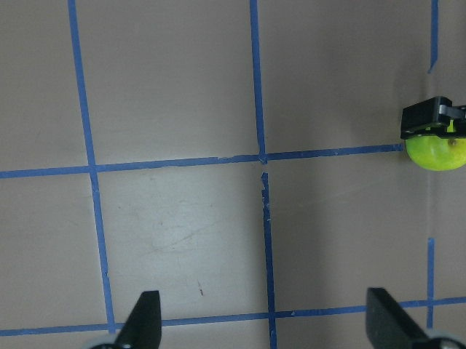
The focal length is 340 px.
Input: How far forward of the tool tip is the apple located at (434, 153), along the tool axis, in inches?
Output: 10.5 inches.
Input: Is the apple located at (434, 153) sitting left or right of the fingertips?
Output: Right.
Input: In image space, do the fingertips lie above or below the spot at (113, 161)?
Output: Below.
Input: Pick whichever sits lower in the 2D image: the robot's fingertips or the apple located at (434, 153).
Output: The robot's fingertips.
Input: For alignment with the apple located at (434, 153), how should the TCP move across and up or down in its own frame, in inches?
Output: Right by 9.1 inches, up by 2.2 inches.
